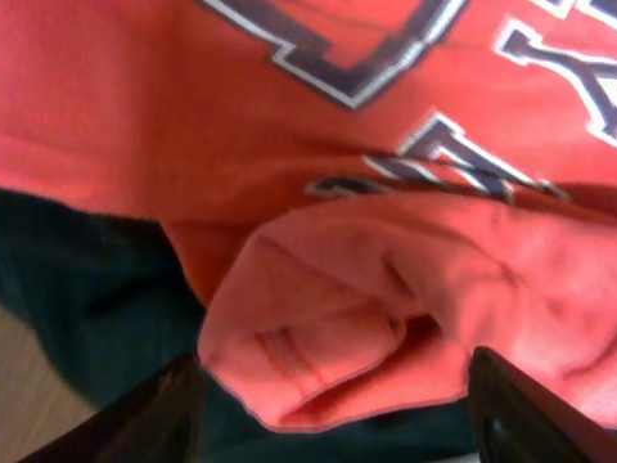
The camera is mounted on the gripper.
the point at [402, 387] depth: 11.7 centimetres
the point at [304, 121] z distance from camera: 12.6 centimetres
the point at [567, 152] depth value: 11.8 centimetres
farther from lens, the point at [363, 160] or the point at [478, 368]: the point at [363, 160]
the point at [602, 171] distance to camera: 11.7 centimetres
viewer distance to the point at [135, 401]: 7.0 centimetres
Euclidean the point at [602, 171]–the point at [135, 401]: 13.2 centimetres
